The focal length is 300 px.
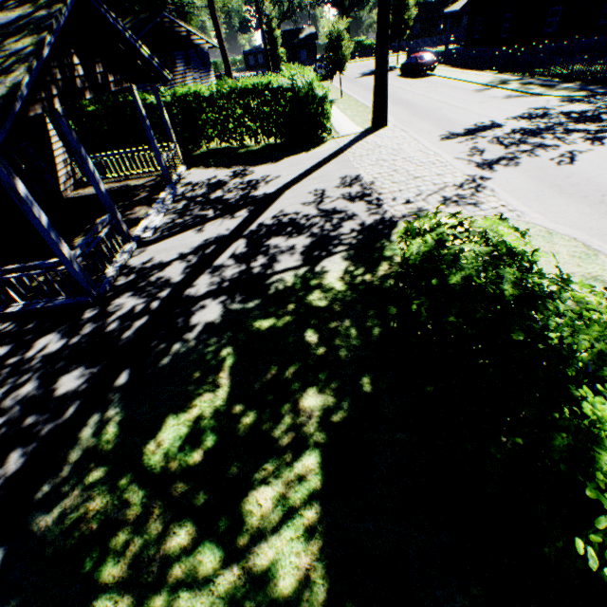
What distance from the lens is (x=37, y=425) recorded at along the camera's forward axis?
487cm

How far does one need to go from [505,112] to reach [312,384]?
18.8 metres

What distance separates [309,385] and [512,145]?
13166 millimetres

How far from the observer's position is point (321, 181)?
1149 centimetres

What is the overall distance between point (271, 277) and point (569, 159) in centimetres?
1104

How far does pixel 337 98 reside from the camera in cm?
2506

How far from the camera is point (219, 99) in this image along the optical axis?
14.9 metres

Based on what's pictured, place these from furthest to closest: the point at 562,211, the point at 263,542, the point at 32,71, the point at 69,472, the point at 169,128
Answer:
the point at 169,128
the point at 562,211
the point at 32,71
the point at 69,472
the point at 263,542

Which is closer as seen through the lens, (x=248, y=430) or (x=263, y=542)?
(x=263, y=542)

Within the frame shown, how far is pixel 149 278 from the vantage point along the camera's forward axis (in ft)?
25.5

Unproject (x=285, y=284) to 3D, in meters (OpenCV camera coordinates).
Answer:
(-0.42, -0.44, 6.92)

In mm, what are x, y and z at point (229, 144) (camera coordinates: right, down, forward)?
(-3890, -8408, 16062)

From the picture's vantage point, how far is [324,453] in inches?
158

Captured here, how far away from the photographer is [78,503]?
3.91m

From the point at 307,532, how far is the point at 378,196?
9143 mm

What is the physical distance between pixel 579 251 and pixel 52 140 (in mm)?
19040

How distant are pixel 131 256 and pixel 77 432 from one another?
18.1 ft

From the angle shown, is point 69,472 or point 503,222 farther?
point 69,472

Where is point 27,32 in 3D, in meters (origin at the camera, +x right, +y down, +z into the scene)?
(-5.48, -5.38, 6.03)

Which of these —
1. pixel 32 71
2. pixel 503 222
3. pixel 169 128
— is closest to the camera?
pixel 503 222

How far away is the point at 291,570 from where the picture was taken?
317cm

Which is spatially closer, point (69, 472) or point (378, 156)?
point (69, 472)

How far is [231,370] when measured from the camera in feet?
17.2
